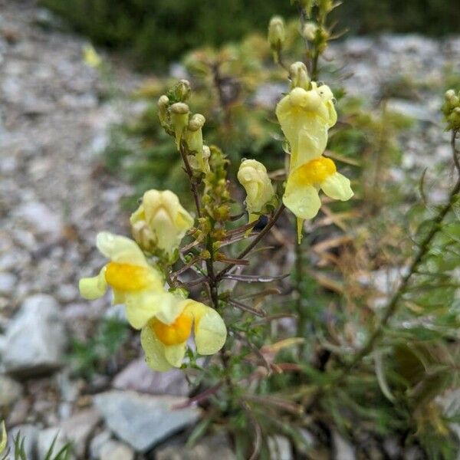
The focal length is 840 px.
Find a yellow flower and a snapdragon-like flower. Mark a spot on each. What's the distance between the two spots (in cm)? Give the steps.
Yellow flower: at (128, 280), depth ≈ 15.4 cm
Snapdragon-like flower: at (310, 150), depth ≈ 16.1 cm
Difference across the image ≈ 4.2 cm
Depth difference = 16.1 - 15.4 = 0.7 cm
Total distance = √(difference across the image² + depth difference²) = √(4.2² + 0.7²) = 4.3 cm
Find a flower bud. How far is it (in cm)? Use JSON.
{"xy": [160, 221], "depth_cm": 15.3}
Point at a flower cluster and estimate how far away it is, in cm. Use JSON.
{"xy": [150, 288], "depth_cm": 15.5}
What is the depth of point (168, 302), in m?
0.154
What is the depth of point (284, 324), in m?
0.274
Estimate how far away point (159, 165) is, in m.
0.338
